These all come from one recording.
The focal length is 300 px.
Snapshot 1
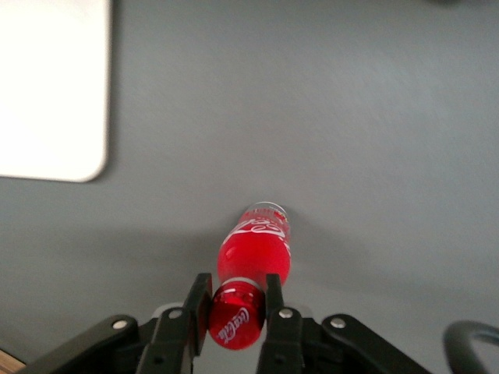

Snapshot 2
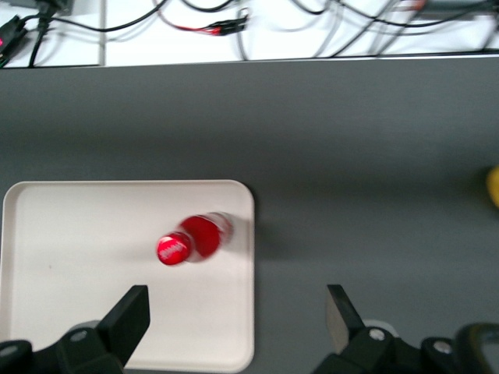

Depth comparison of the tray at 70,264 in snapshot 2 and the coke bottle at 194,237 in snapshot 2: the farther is the tray.
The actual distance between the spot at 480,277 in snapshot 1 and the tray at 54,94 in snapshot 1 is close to 52.5 centimetres.
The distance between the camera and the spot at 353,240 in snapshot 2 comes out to 42.3 centimetres.
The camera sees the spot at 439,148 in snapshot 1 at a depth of 31.7 centimetres.
